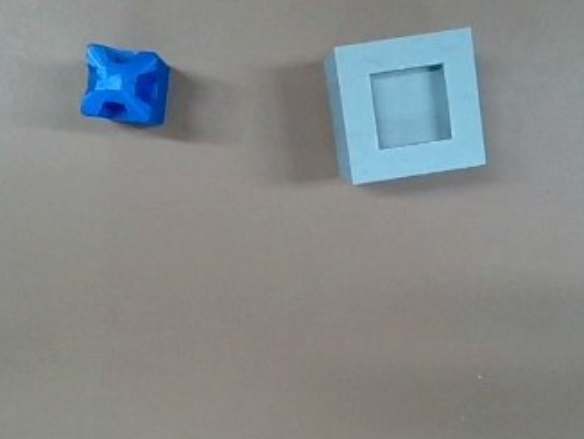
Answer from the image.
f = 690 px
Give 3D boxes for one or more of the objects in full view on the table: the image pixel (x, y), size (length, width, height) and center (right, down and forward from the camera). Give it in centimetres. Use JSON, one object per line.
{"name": "small blue plastic block", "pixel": [124, 86], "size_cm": [4.7, 4.5, 9.3], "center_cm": [-11.0, -8.9, 47.2]}

